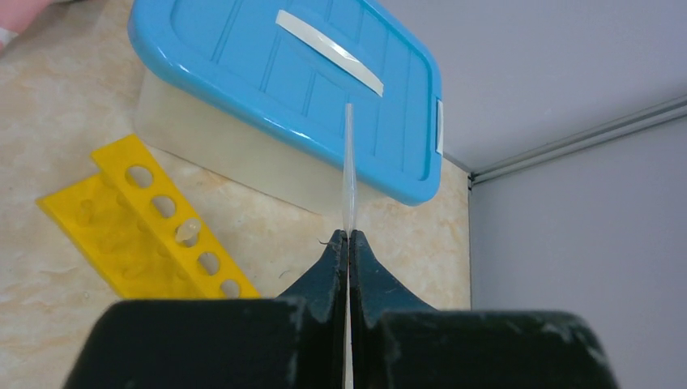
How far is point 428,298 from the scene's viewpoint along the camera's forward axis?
0.62 m

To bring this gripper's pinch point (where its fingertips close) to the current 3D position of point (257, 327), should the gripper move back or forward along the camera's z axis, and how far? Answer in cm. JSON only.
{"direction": "back", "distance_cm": 11.7}

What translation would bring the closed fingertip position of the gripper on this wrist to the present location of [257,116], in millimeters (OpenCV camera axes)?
(-73, -82, 130)

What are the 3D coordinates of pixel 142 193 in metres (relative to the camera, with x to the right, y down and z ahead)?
(-0.176, -0.001, 0.295)

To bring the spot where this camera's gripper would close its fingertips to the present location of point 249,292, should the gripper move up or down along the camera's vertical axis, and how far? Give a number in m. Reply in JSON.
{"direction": "down", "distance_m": 0.072}

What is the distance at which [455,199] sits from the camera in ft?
2.51

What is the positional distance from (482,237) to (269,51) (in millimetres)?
674

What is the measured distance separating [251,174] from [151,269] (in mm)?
145

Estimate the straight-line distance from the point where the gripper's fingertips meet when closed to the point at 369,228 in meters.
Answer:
0.43

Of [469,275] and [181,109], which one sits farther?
[469,275]

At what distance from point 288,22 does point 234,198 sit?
22.0cm

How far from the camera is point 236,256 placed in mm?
424

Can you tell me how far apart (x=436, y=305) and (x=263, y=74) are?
19.91 inches

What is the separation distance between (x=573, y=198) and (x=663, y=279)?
198 mm

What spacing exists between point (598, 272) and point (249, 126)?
63.7cm

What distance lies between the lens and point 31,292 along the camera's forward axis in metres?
0.30

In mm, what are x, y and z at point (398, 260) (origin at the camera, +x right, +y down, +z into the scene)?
(83, 112, 596)

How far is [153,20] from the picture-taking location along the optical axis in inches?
9.48

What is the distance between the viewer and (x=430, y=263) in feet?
2.14

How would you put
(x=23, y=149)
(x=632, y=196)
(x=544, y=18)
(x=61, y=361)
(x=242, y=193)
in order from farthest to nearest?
(x=632, y=196), (x=544, y=18), (x=242, y=193), (x=23, y=149), (x=61, y=361)

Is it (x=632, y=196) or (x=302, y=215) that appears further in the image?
(x=632, y=196)

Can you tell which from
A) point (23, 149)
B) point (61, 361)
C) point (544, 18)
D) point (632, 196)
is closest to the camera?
point (61, 361)

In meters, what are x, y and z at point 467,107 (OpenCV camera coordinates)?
(0.229, -0.169, 0.678)

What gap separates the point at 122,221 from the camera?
346 millimetres

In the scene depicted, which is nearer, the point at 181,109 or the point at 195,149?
the point at 181,109

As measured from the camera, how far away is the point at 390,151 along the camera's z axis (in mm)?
374

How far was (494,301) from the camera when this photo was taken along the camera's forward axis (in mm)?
739
